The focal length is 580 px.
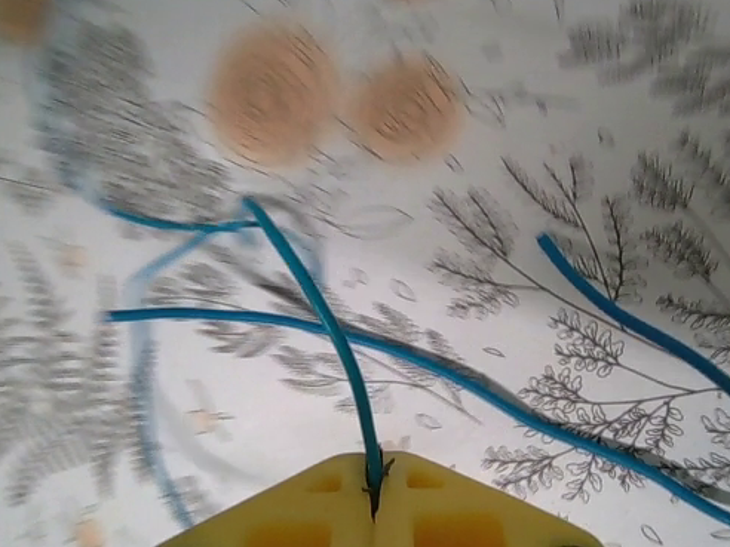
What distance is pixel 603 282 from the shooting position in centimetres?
14.2

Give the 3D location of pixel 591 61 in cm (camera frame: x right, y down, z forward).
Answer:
(5.5, -5.2, 13.9)

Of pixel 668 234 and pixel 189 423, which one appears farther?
pixel 189 423

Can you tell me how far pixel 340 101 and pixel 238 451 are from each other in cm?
11.1

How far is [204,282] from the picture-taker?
0.182m

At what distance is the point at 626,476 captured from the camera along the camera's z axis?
144 mm

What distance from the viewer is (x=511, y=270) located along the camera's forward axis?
5.89 inches

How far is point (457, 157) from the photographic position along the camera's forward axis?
0.152 metres

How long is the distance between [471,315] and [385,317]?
0.024 m

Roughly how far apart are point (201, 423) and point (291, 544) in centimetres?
12.2

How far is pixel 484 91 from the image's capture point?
0.148m

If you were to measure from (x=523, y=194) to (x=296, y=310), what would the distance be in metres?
0.072

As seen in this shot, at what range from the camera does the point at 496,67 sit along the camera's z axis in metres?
0.147

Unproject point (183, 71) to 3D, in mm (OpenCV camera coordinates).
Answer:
(-57, -63, 179)

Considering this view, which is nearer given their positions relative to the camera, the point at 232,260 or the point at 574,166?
the point at 574,166

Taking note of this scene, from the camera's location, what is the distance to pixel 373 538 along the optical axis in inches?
2.61

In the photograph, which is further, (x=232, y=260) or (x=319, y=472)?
(x=232, y=260)
